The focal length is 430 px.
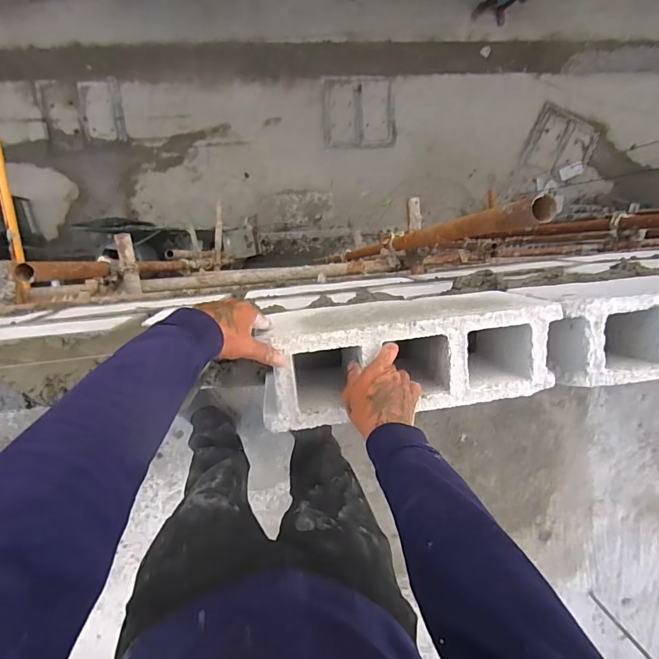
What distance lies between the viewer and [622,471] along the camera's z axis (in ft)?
4.297

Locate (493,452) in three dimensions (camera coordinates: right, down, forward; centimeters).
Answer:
(48.1, 35.9, 126.2)

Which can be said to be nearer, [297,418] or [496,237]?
[297,418]

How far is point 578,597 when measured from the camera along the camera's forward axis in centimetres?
133.4

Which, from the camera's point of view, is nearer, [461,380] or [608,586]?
[461,380]

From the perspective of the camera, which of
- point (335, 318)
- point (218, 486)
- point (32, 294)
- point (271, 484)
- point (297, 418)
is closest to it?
point (297, 418)

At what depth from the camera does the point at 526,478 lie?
128.7 centimetres

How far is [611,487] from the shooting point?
132.4 cm

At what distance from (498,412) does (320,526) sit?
31.32 inches

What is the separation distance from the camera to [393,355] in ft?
1.731

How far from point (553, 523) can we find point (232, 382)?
3.826 feet

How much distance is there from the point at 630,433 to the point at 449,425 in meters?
0.558

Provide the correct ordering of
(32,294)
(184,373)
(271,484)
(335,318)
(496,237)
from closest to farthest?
(184,373), (335,318), (271,484), (32,294), (496,237)

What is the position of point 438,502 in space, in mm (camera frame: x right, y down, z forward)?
(88, 139, 348)

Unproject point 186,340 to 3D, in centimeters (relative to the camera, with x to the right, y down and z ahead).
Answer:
(-12.9, 1.0, 38.7)

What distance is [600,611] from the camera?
1363mm

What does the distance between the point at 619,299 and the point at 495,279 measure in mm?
198

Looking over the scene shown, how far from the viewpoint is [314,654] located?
0.881 ft

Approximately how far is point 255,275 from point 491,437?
91.6cm

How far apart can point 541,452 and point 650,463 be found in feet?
1.145

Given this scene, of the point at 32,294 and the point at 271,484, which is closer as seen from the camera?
the point at 271,484

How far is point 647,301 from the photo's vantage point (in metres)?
0.566

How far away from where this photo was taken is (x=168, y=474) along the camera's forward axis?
45.71 inches
